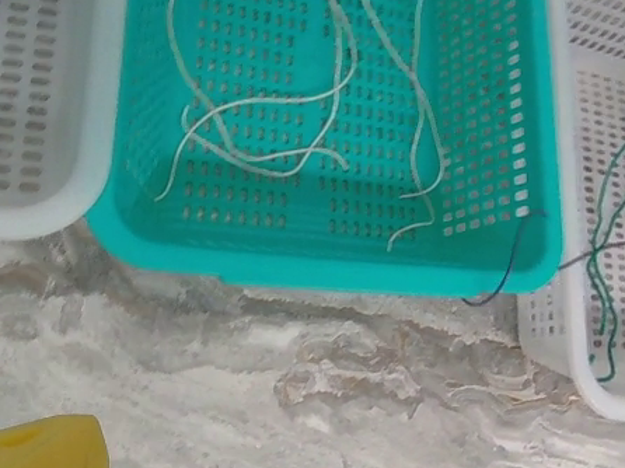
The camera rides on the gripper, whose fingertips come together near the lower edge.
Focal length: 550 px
the depth at the teal basket @ (x=493, y=72)? Measure in mm.

Its depth is about 383 mm.

up or down in the cam view to aim at the teal basket @ (x=493, y=72)

Up in the wrist-cam view.

The teal basket @ (x=493, y=72) is on the left or the right of the end effector?

Right, as far as I can tell.

